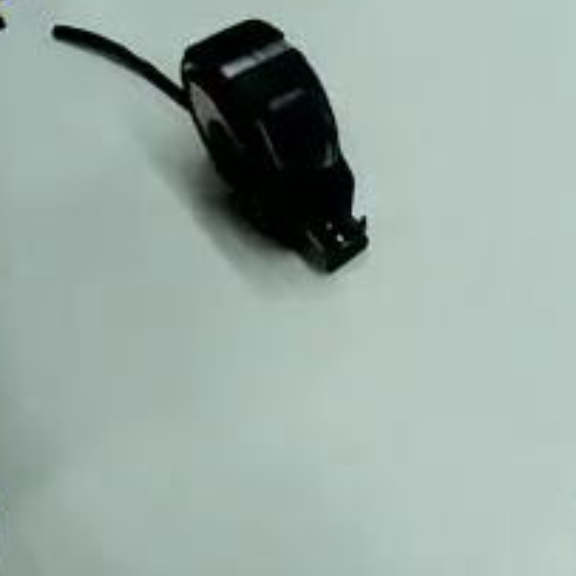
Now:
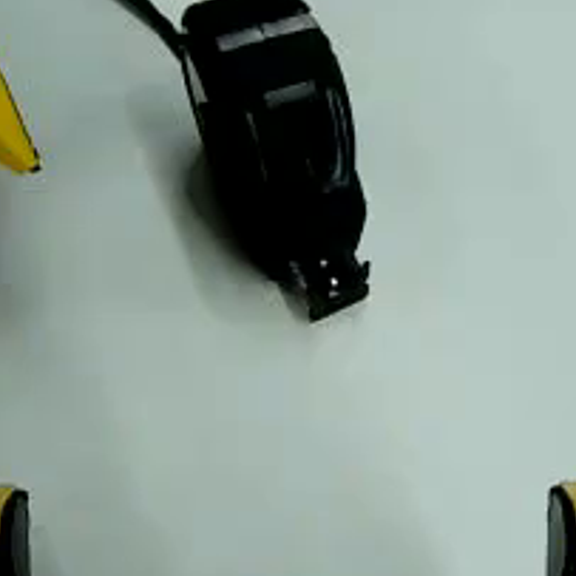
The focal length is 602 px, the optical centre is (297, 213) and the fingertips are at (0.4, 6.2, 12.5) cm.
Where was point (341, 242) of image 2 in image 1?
[340, 207]
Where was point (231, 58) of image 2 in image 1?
[236, 81]
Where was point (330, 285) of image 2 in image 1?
[338, 241]
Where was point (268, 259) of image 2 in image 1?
[283, 233]
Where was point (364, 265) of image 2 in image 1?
[361, 220]
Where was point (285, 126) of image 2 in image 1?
[286, 125]
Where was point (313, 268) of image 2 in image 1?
[322, 231]
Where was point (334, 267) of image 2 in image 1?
[338, 227]
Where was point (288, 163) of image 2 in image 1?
[293, 153]
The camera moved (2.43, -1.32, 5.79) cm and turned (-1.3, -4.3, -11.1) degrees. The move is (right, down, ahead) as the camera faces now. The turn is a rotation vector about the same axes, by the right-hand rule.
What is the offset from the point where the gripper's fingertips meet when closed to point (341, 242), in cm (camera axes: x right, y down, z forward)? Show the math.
In image 1: (340, 207)
Lens distortion: small
Corrected for the turn = (340, 207) rotated by (1.3, 4.3, 11.1) degrees = (387, 206)
Parallax in x = 387 - 341 = 46 px
Pixels from centre = 387 - 297 = 90 px
Depth = (focal length * move right - pixels from centre * move ahead) / parallax = (602 * 2.43 - 90 * 5.79) / 46 = (1462.86 - 521.1) / 46 = 941.76 / 46 = 20.5 cm
Right of the camera = (x - centre x) * depth / focal length = (341 - 297) * 20.5 / 602 = 1.5 cm
Down from the camera = (y - centre y) * depth / focal length = (242 - 213) * 20.5 / 602 = 1.0 cm
Offset = (right, down, depth) - fingertips = (1.5, 1.0, 20.5) - (0.4, 6.2, 12.5) = (1.1, -5.2, 8.0) cm
Between the fingers? no
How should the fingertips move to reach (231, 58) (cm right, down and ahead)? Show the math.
In image 1: (236, 81)
Lens distortion: small
Corrected for the turn = (236, 81) rotated by (1.3, 4.3, 11.1) degrees = (309, 62)
Parallax in x = 309 - 231 = 78 px
Pixels from centre = 309 - 297 = 12 px
Depth = (focal length * move right - pixels from centre * move ahead) / parallax = (602 * 2.43 - 12 * 5.79) / 78 = (1462.86 - 69.48) / 78 = 1393.38 / 78 = 17.9 cm
Right of the camera = (x - centre x) * depth / focal length = (231 - 297) * 17.9 / 602 = -2.0 cm
Down from the camera = (y - centre y) * depth / focal length = (58 - 213) * 17.9 / 602 = -4.6 cm
Offset = (right, down, depth) - fingertips = (-2.0, -4.6, 17.9) - (0.4, 6.2, 12.5) = (-2.4, -10.8, 5.4) cm
Between the fingers? no
